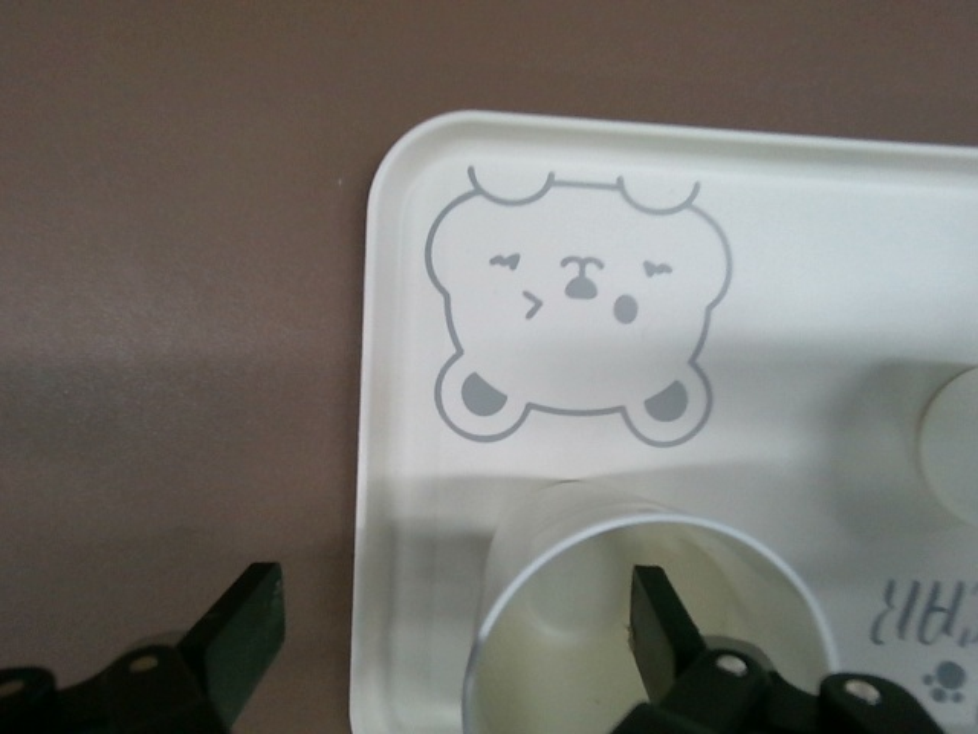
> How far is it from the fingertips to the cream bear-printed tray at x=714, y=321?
4.8 inches.
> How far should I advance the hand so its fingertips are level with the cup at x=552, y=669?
1.0 inches.
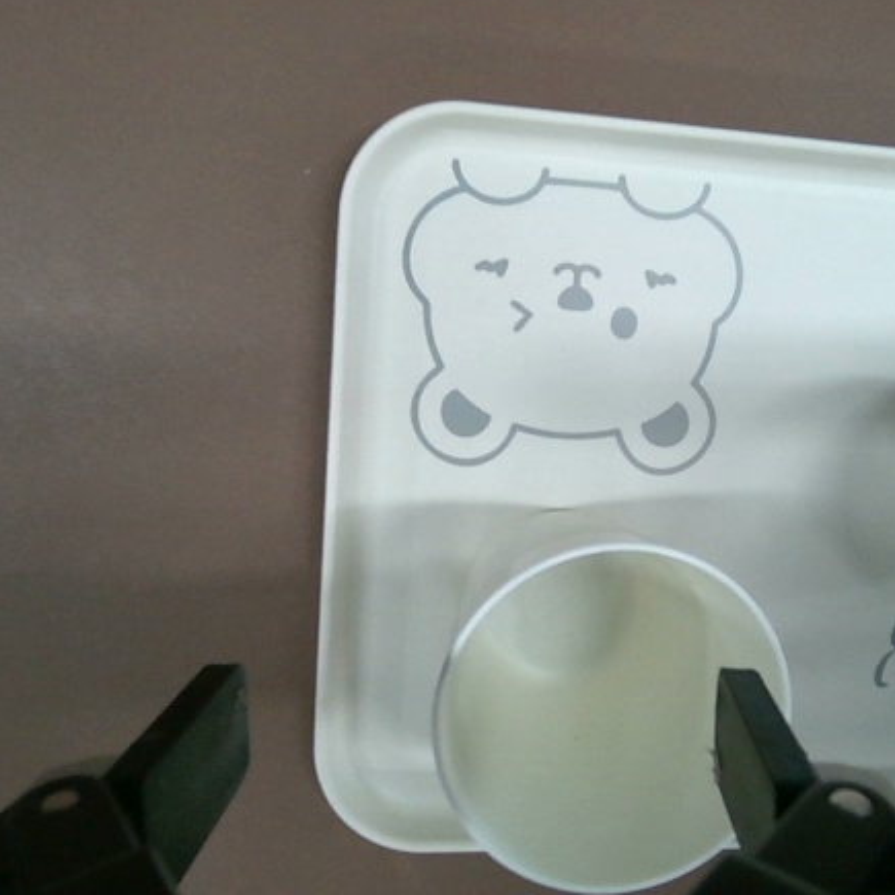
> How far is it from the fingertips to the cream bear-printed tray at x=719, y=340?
5.4 inches.
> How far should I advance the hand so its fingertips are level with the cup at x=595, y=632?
3.4 inches.
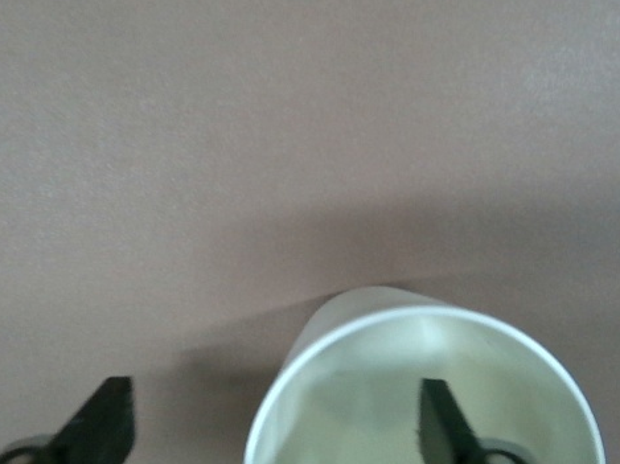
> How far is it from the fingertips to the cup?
1.2 inches.
